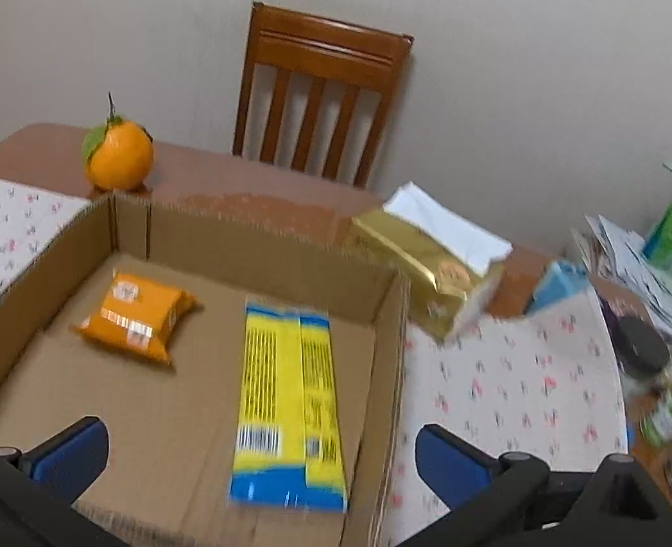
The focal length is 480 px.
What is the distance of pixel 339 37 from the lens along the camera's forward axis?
1.028m

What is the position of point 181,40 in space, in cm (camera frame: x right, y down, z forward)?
(-38.9, -63.4, 112.5)

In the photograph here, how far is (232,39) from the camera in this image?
1.117 meters

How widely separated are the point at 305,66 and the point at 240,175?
24.41 inches

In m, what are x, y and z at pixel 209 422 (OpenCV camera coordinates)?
(-0.080, 0.096, 0.289)

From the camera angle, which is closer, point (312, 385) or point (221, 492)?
point (221, 492)

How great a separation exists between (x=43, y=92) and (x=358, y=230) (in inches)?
52.81

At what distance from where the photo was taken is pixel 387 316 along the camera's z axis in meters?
0.370

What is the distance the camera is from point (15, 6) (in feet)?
3.465

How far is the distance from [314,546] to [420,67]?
1121 millimetres

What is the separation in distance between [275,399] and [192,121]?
1151 mm

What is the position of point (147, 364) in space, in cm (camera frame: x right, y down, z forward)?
(-13.1, 6.3, 31.1)

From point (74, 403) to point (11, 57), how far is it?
1.472 meters

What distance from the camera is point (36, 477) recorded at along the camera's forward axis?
0.080 m

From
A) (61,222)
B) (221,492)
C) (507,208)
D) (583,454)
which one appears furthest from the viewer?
(507,208)

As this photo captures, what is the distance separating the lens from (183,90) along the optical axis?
120.9 centimetres

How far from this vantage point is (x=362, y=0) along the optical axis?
102.7 cm

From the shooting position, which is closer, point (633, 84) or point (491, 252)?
point (491, 252)

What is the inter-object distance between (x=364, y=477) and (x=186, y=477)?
0.106m

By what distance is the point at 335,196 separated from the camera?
0.596 metres

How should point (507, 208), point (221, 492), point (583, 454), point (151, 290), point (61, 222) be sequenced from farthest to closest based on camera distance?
point (507, 208) > point (61, 222) > point (583, 454) > point (151, 290) > point (221, 492)

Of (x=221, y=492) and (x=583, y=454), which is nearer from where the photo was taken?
(x=221, y=492)

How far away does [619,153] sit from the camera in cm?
112.9
